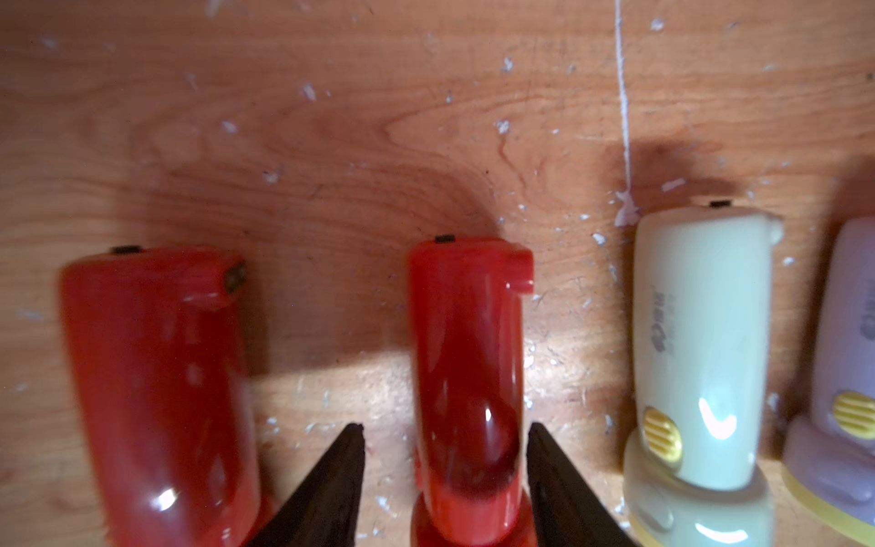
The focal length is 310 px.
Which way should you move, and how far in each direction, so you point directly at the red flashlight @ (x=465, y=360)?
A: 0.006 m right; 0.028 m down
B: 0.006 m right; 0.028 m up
B: 0.006 m right; 0.028 m up
